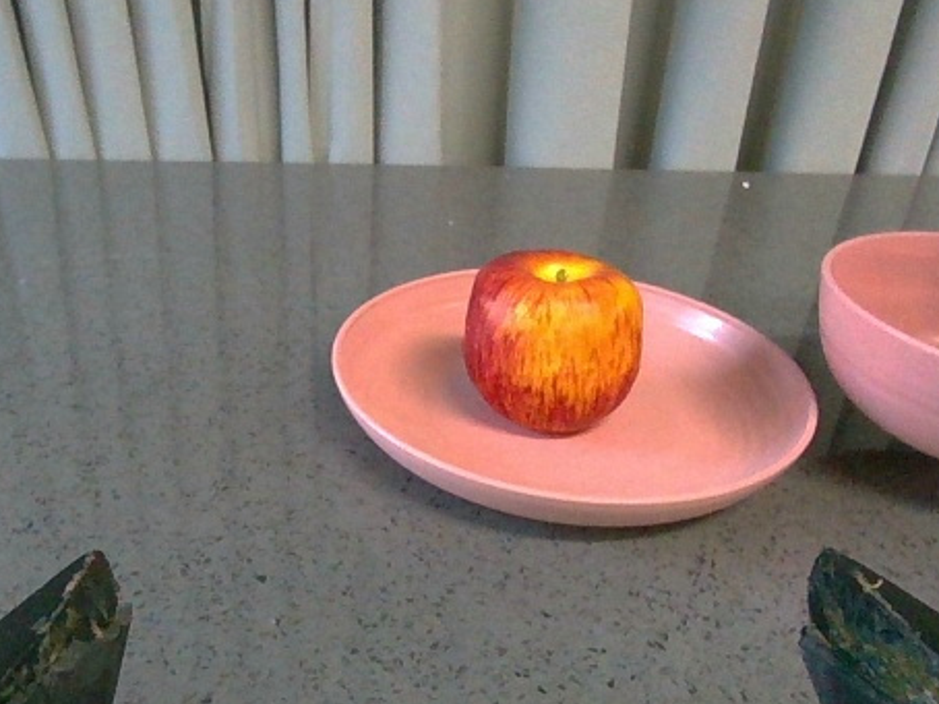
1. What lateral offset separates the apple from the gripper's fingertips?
5.7 centimetres to the right
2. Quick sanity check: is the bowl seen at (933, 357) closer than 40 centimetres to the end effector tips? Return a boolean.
True
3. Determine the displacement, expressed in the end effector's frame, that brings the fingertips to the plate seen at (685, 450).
11.6 centimetres to the right, 11.6 centimetres down, 19.5 centimetres forward
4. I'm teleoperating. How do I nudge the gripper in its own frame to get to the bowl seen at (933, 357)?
17.5 centimetres to the right, 5.6 centimetres down, 16.0 centimetres forward
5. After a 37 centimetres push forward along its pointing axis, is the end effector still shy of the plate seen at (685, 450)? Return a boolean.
False
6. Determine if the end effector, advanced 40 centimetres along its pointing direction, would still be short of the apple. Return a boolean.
False
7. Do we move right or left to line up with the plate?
Right
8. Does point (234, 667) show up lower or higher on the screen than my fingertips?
Lower
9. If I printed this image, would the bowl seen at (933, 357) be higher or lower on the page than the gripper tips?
Higher
